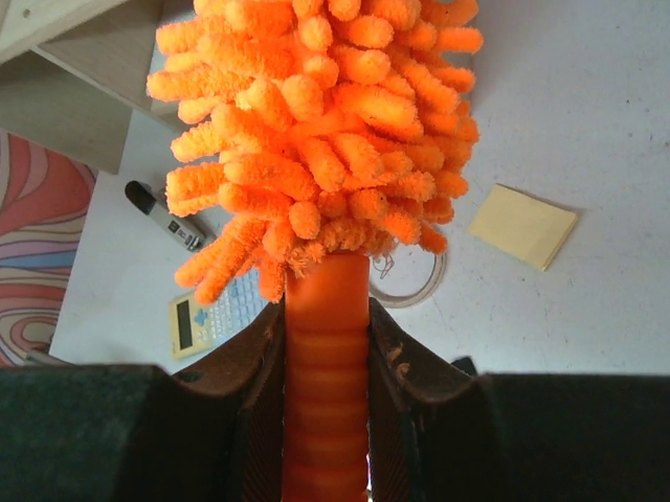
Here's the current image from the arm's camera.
Identify the one closer to the camera: the surface at <34, 288> or the surface at <635, 130>.
The surface at <635, 130>

Find the depth of the surface at <113, 69>.
0.43 metres

Is it the surface at <130, 110> or the surface at <520, 190> that's farther from the camera?
The surface at <130, 110>

How far does the surface at <41, 460> lie from the point of view of this shot?
0.03 metres

The surface at <41, 460> and the surface at <113, 69>: distance?
0.50 metres

From the camera, how far is the surface at <39, 46>?
0.37 metres

